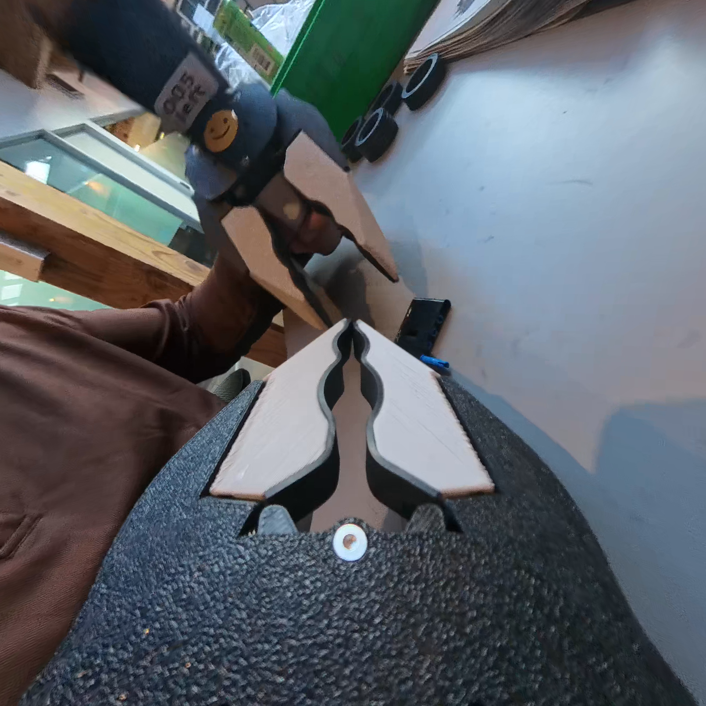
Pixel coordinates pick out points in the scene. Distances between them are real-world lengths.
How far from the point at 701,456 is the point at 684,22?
0.592ft

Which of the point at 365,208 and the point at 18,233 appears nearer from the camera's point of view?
the point at 365,208

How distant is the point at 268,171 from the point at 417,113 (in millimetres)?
191

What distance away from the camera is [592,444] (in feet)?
0.32

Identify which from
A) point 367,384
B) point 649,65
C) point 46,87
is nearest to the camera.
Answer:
point 367,384

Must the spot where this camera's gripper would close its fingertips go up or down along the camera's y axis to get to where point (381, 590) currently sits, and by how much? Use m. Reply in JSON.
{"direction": "down", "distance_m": 0.051}

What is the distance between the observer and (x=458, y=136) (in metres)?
0.22

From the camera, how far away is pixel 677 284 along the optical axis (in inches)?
3.79

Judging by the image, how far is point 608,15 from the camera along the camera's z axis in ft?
0.51

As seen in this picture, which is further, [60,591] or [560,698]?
[60,591]

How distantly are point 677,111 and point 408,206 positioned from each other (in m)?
0.15

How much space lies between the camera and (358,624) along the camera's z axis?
4.2cm

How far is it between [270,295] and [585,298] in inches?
12.04

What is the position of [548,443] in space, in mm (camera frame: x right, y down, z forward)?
(70, 33, 107)

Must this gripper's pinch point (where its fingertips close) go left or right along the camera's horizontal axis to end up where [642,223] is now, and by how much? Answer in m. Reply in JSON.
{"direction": "right", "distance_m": 0.108}

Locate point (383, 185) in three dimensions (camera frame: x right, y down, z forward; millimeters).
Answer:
(29, -159, 282)

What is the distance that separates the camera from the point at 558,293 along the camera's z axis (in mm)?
124

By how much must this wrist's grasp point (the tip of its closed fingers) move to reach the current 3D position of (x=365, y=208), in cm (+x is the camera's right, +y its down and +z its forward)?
(0.7, -6.4, 0.6)

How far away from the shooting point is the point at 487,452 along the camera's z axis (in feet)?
0.24

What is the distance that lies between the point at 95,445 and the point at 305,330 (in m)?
0.20

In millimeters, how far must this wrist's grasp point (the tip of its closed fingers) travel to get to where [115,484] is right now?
232

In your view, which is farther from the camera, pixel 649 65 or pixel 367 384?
pixel 649 65

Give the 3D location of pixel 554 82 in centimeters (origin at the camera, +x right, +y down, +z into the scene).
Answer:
(11.5, -15.3, 16.8)

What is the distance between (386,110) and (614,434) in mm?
372

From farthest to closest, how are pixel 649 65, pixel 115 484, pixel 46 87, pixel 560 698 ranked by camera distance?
pixel 46 87
pixel 115 484
pixel 649 65
pixel 560 698

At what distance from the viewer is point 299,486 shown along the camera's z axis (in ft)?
0.22

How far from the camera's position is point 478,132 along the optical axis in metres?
0.20
